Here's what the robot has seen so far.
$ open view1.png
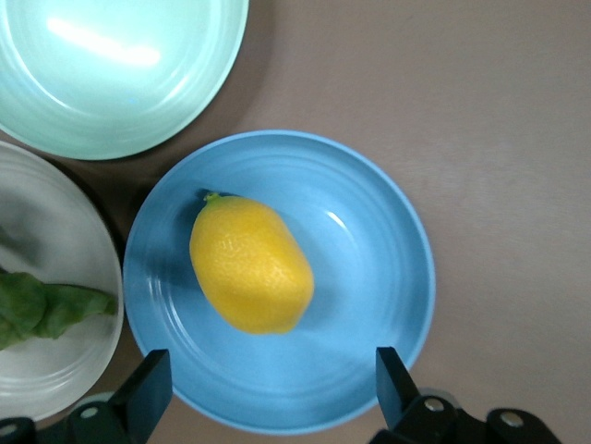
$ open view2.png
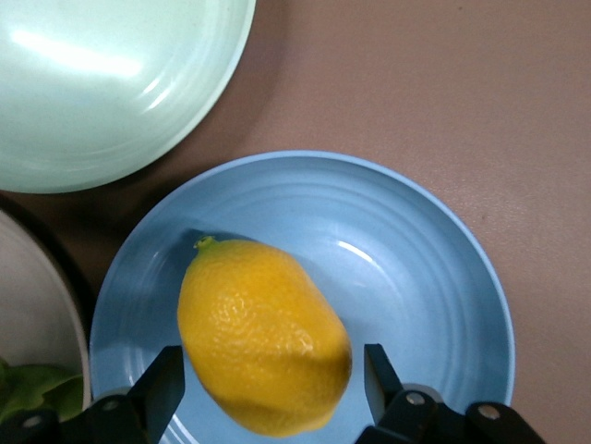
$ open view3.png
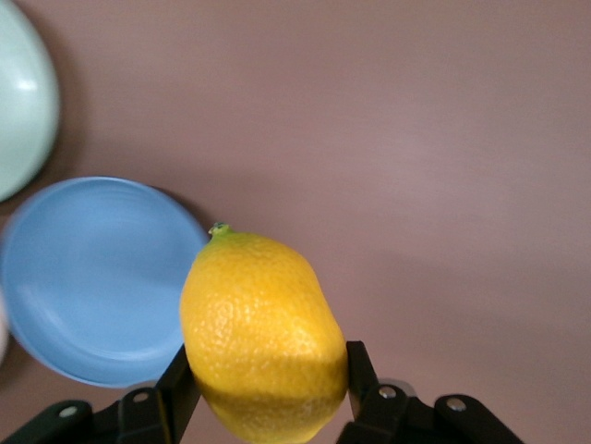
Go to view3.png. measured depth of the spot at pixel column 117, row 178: 30 centimeters
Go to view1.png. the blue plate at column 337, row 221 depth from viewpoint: 23 centimeters
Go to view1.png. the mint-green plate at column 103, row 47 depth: 23 centimeters
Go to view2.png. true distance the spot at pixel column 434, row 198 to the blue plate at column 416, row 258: 3 centimeters
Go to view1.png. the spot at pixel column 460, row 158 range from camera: 23 centimeters
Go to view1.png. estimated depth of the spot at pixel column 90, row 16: 22 centimeters
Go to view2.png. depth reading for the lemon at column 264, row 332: 12 centimeters
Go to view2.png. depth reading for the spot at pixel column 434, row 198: 15 centimeters
